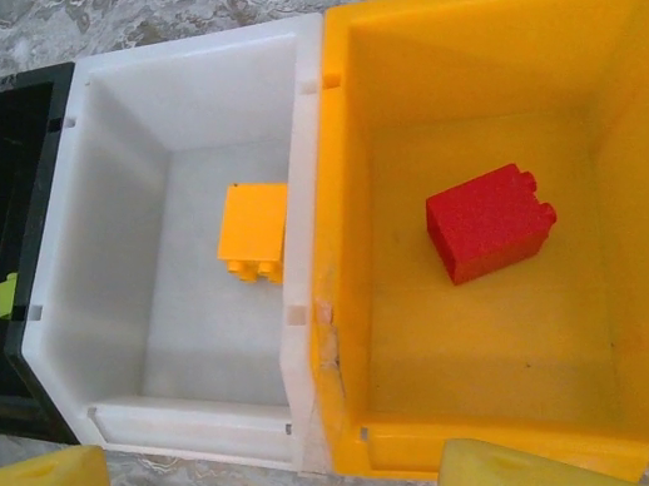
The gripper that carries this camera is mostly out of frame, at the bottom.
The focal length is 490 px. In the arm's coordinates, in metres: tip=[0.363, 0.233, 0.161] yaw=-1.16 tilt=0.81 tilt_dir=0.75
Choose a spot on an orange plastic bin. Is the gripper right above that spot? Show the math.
Orange plastic bin: at (618, 168)
Going straight down, the gripper lands at: (361, 451)
Error right in the image ≈ 0.106 m
Error up in the image ≈ 0.102 m
Image right, in the arm's axes = (cos(yaw), sin(yaw)) = (cos(-1.16), sin(-1.16)) = (0.399, -0.917)
Image up, in the arm's axes = (-sin(yaw), cos(yaw)) = (0.917, 0.399)
Move = error right · image right + error up · image up = 0.106 · (0.399, -0.917) + 0.102 · (0.917, 0.399) = (0.136, -0.057) m
New position = tip + move = (0.363, 0.233) + (0.136, -0.057) = (0.499, 0.176) m
Length of the move = √(0.136² + (-0.057)²) = 0.147 m
Lined up (within 0.02 m)? 0.147 ≥ 0.02, so no
